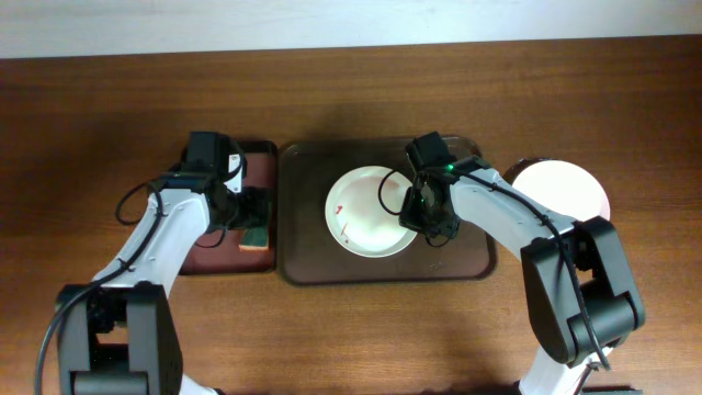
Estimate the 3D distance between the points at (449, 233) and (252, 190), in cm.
33.2
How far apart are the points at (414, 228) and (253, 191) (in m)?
0.274
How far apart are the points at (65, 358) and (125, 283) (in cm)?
8.0
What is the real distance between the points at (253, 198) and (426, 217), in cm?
28.0
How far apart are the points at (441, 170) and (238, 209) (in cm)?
31.8
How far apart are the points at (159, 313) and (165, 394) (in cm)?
7.9
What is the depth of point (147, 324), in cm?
44.0
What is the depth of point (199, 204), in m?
0.596
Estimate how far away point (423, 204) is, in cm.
80.1
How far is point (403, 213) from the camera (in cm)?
83.9
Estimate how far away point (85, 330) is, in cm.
44.2
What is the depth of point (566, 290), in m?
0.477
